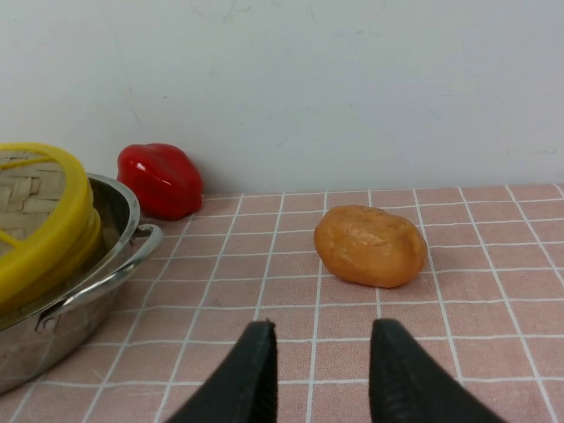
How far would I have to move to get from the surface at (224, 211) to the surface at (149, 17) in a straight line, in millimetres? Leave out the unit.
196

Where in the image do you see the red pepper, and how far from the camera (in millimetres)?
(158, 178), 513 mm

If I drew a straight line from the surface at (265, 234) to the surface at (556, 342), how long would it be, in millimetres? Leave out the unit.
257

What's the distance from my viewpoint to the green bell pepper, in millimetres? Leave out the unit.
Can't see any green bell pepper.

